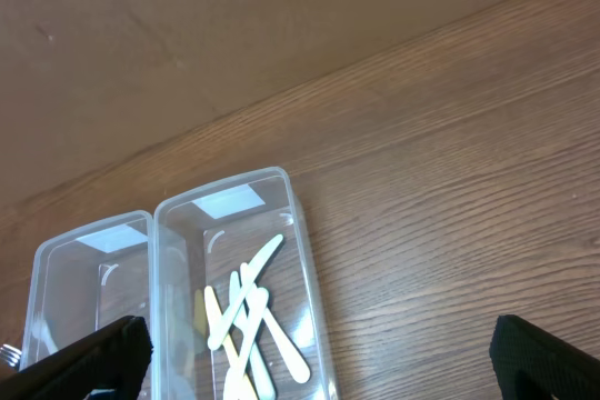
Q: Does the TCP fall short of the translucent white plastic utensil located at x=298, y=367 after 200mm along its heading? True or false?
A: True.
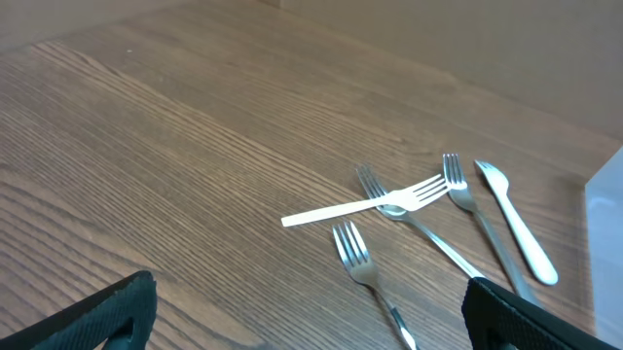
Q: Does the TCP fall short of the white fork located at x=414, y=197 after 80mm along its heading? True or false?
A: True.
